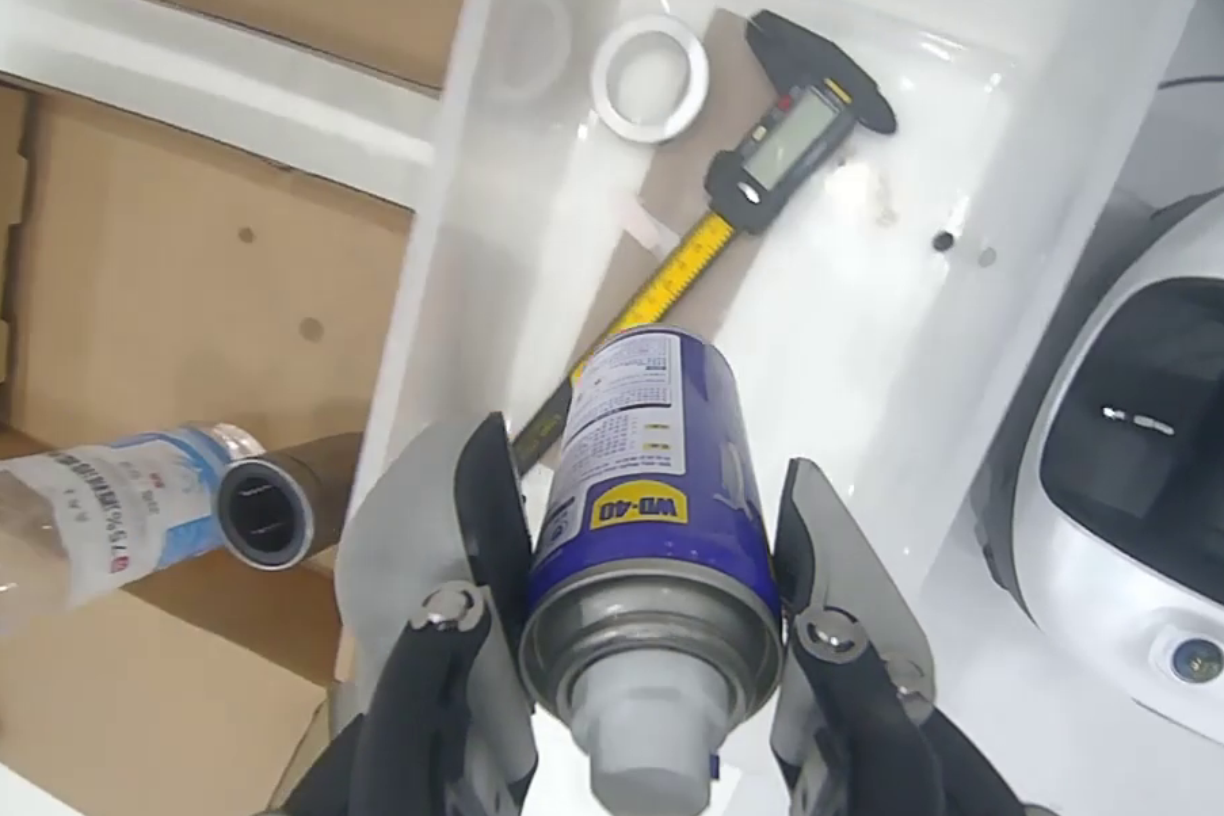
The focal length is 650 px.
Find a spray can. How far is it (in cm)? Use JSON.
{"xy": [649, 643], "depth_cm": 10.0}
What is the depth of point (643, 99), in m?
0.277
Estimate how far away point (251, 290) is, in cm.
33.4
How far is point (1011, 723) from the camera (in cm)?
101.4
